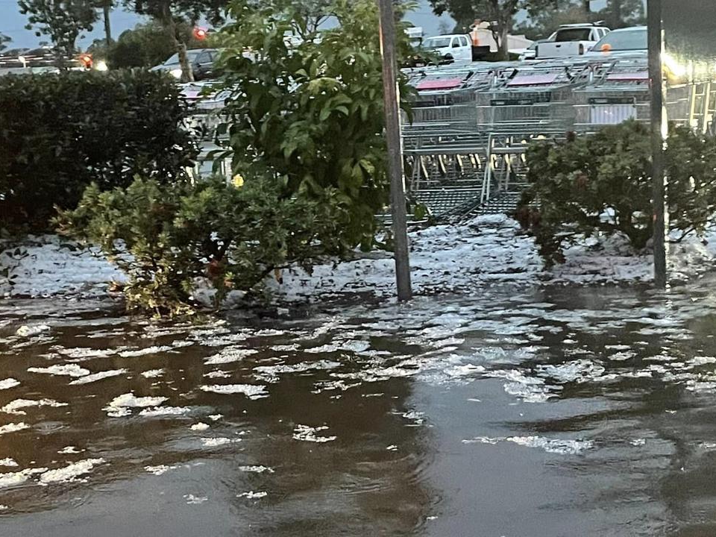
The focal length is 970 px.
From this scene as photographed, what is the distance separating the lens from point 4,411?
15.9 feet

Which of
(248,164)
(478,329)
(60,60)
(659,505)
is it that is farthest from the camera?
(60,60)

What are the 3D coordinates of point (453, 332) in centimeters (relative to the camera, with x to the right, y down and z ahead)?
(58, 39, 590)

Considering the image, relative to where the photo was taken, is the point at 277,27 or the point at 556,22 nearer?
the point at 277,27

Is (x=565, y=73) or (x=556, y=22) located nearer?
(x=565, y=73)

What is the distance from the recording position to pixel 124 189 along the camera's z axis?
7592 millimetres

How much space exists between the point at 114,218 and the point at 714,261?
4.36m

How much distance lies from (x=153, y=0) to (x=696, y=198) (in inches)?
296

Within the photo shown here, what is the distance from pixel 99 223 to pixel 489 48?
15278 millimetres

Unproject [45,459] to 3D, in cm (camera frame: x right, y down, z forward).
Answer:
(-137, 84, 419)

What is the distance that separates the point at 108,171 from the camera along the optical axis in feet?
25.3

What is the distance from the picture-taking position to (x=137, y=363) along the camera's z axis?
5.58 meters

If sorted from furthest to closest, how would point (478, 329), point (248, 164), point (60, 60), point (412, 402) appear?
point (60, 60)
point (248, 164)
point (478, 329)
point (412, 402)

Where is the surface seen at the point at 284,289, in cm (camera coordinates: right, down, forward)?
(-53, 15, 700)

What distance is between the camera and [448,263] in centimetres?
762

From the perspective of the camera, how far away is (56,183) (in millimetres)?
7582

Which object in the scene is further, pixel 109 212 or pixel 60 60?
pixel 60 60

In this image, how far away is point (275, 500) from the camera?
3.69m

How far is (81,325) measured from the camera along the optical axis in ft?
21.4

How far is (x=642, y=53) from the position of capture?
1475cm

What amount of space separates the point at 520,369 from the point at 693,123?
4690 mm

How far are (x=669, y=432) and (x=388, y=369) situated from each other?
1575mm

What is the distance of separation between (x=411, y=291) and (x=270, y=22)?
86.1 inches
